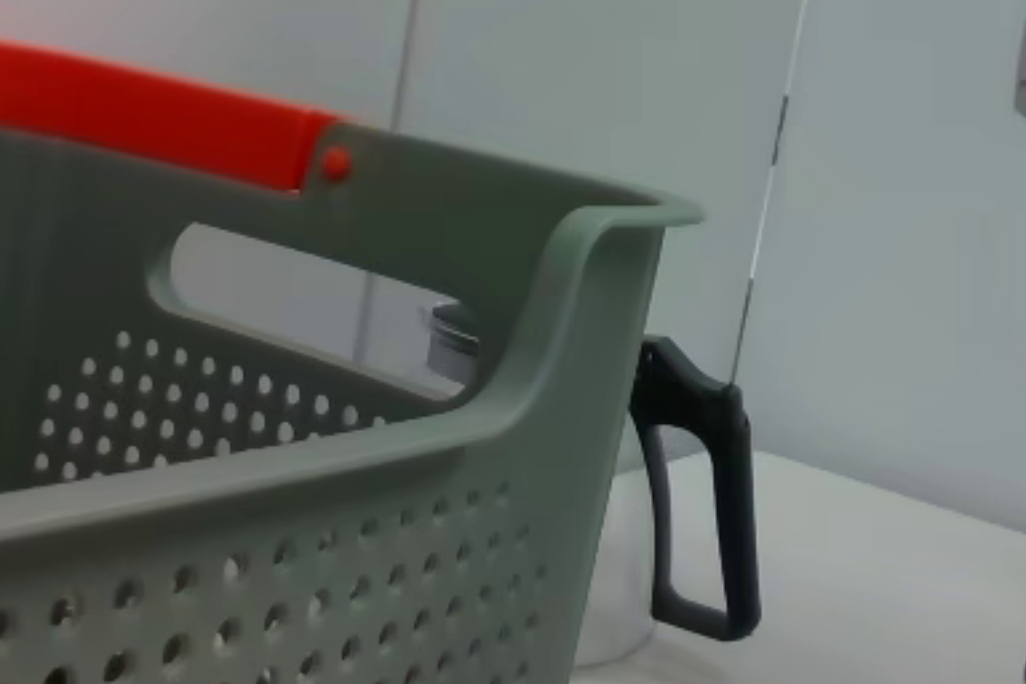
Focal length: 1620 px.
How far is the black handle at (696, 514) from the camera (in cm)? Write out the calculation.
Actual size: about 10.2 cm
Edges: (686, 357), (705, 634)
Size in the image = sqrt((705 - 686)^2 + (634 - 357)^2) = 278 px
Distance = focal length * actual size / size in the image = 1620 * 10.2 / 278 = 59.4 cm
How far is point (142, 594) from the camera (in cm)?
22.3
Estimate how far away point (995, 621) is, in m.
0.736
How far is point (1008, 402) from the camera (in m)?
0.911
